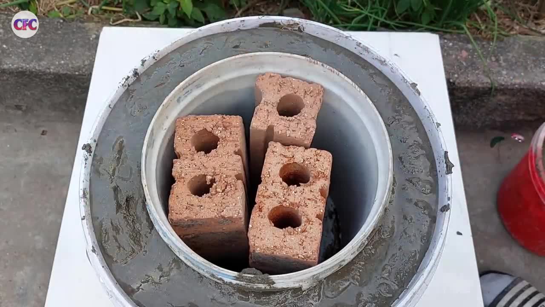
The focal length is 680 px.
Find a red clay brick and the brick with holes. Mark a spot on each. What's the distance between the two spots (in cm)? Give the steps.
Red clay brick: pixel (210, 186), depth ≈ 60.0 cm
Brick with holes: pixel (289, 209), depth ≈ 57.9 cm
Gap in the image plane ≈ 7.2 cm
Depth gap = 60.0 − 57.9 = 2.1 cm
Total distance = √(gap in the image plane² + depth gap²) = √(7.2² + 2.1²) = 7.5 cm
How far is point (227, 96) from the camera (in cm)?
65.9
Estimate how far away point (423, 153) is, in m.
0.610
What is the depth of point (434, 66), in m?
0.773
